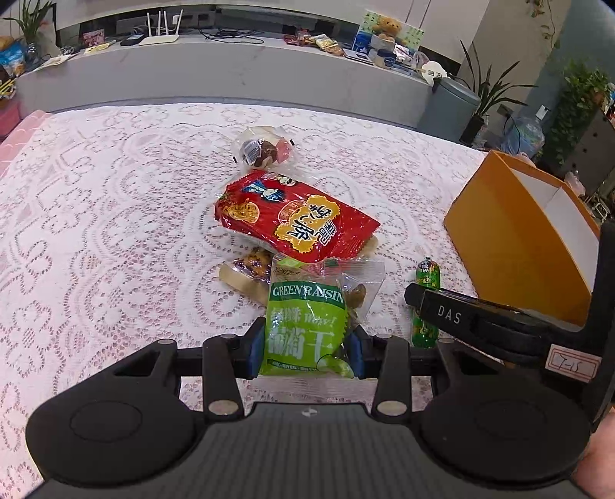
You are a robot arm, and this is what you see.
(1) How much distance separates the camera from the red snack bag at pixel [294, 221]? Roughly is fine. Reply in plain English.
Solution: The red snack bag at pixel [294, 221] is at a depth of 21 cm.
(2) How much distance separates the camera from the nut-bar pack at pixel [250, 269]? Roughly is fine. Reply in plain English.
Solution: The nut-bar pack at pixel [250, 269] is at a depth of 21 cm.
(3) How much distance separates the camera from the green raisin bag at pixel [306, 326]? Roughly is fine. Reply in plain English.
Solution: The green raisin bag at pixel [306, 326] is at a depth of 13 cm.
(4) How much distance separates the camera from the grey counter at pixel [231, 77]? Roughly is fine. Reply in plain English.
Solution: The grey counter at pixel [231, 77] is at a depth of 117 cm.
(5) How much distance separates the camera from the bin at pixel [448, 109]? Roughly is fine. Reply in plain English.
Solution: The bin at pixel [448, 109] is at a depth of 123 cm.
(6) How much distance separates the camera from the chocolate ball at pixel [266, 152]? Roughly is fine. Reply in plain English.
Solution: The chocolate ball at pixel [266, 152] is at a depth of 26 cm.
